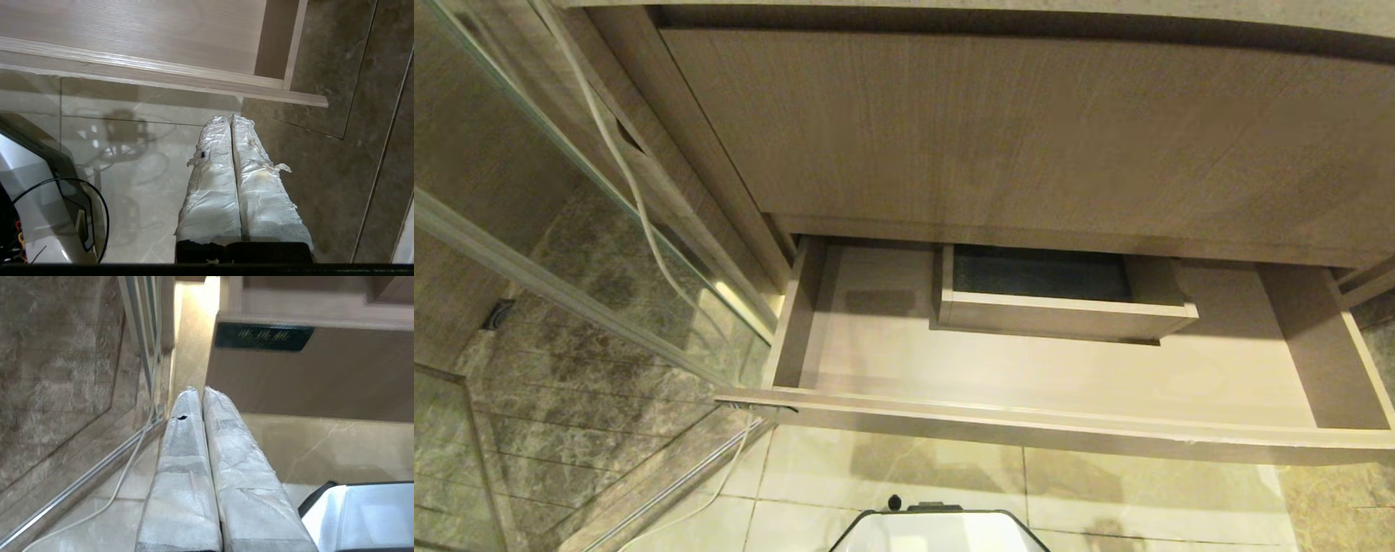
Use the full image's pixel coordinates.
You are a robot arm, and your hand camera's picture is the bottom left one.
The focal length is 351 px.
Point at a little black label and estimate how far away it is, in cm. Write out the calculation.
Location: (264, 336)
Edge pixels: (216, 334), (309, 339)
Size in pixels = sqrt((309 - 216)^2 + (339 - 334)^2) = 93 px
True size: about 9.2 cm
Depth = focal length * true size / size in pixels = 351 * 9.2 / 93 = 34.7 cm
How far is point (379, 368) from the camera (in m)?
0.383
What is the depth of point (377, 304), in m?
0.541
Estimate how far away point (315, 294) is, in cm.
54.8
